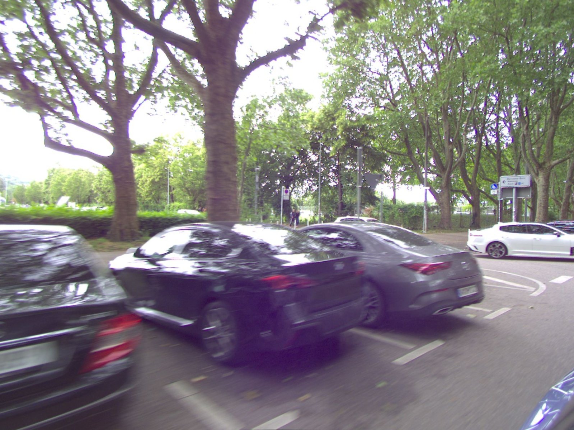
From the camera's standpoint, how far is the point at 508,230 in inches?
550

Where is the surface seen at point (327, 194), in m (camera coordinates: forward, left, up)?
(37.86, -4.22, 2.13)

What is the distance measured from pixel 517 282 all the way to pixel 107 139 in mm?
13470

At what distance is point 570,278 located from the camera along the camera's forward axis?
8768 mm

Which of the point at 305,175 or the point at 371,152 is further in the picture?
the point at 305,175

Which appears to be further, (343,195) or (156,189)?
(156,189)

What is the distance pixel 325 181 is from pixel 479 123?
891 inches

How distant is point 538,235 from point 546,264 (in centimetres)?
244

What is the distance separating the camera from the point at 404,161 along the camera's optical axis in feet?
118

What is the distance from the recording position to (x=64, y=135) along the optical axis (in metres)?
18.9

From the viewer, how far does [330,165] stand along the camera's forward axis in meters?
33.9

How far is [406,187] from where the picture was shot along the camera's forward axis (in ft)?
136

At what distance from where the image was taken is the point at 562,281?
27.7 ft

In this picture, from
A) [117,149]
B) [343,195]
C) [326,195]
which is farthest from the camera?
[326,195]

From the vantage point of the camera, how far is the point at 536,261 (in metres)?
12.4

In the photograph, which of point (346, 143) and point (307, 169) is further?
point (307, 169)

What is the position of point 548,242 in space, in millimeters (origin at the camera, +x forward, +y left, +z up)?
(13209, -9476, -973)

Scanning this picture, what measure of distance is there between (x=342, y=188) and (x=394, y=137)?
740 centimetres

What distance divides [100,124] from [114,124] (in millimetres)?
3509

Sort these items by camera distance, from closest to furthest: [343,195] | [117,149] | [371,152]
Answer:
1. [117,149]
2. [371,152]
3. [343,195]

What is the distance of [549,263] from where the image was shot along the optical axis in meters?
11.8

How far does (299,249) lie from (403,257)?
160 cm

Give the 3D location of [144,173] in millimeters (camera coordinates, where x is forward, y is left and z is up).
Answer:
(59334, 23969, 6703)
